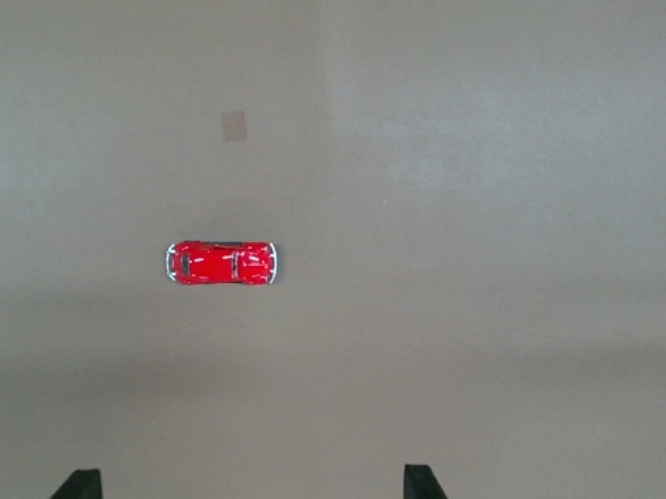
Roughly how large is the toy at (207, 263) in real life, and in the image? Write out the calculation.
True span ≈ 11.9 cm
Endpoints: (166, 263), (277, 263)
Span in the image = 277 - 166 = 111 px
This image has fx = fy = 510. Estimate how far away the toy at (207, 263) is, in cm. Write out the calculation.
Distance = focal length · true span / span in the image = 510 · 11.9 / 111 = 54.7 cm
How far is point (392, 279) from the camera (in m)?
0.563
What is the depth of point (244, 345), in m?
0.574
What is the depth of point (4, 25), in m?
0.520
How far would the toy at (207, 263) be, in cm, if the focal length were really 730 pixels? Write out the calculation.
Distance = focal length · true span / span in the image = 730 · 11.9 / 111 = 78.3 cm
